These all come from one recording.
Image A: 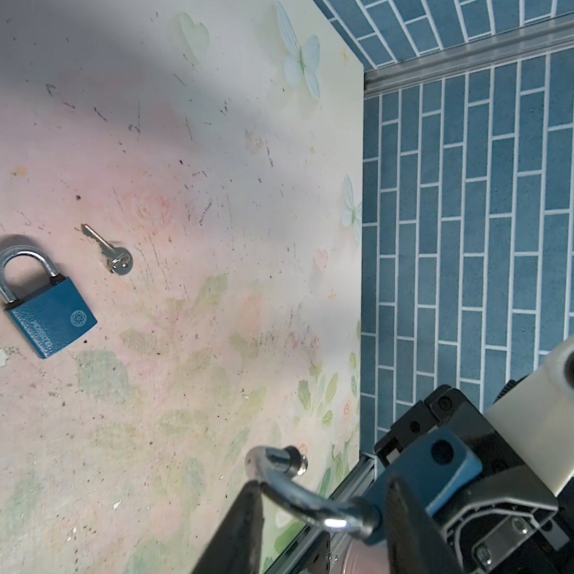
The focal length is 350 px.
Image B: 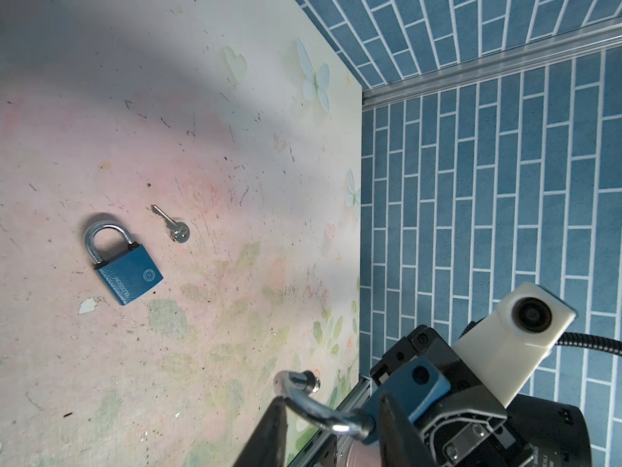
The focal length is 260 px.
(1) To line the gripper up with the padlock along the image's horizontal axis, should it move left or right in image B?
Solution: Left.
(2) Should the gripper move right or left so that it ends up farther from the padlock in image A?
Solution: Right.
